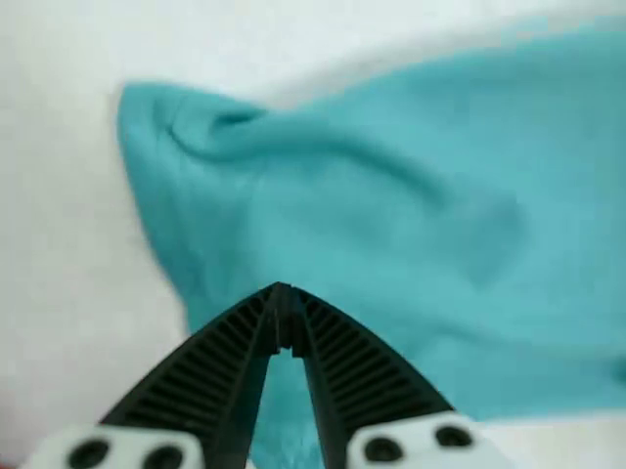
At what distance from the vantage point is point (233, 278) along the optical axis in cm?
17.2

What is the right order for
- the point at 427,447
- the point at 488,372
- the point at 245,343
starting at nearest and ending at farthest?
1. the point at 427,447
2. the point at 245,343
3. the point at 488,372

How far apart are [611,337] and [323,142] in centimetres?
14.0

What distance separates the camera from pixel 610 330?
17.8 cm

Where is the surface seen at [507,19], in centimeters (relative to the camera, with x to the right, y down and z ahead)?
(6.3, -7.0, 14.3)

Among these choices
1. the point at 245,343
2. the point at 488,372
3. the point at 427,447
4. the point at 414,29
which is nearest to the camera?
the point at 427,447

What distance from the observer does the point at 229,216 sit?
0.165 metres

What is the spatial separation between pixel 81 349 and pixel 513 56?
19.9 centimetres

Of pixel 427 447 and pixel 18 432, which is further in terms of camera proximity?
pixel 18 432

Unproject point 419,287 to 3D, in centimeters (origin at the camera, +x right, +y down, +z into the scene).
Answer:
(4.2, 2.1, 17.5)

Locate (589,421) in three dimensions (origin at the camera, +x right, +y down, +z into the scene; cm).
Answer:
(12.1, 8.2, 19.3)

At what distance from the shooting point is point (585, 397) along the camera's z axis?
0.624ft

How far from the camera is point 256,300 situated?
0.398ft

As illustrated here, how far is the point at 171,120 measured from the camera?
0.154 meters

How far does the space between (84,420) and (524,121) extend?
21.7 cm

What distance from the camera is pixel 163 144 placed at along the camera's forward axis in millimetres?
157

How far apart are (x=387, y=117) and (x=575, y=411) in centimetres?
15.2

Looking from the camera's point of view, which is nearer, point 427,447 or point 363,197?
point 427,447

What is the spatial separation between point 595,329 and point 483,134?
94 millimetres

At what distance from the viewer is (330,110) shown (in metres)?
0.152

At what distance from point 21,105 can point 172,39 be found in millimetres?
60

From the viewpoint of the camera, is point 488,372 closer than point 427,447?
No

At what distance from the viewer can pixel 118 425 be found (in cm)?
7.9
